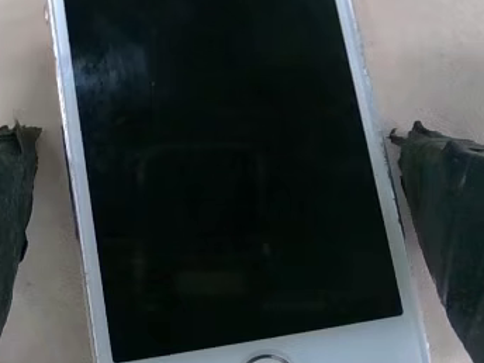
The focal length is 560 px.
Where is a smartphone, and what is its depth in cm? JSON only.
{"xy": [213, 109], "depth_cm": 9.4}
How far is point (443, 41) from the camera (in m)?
0.109
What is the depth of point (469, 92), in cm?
10.6
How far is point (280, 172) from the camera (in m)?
0.096
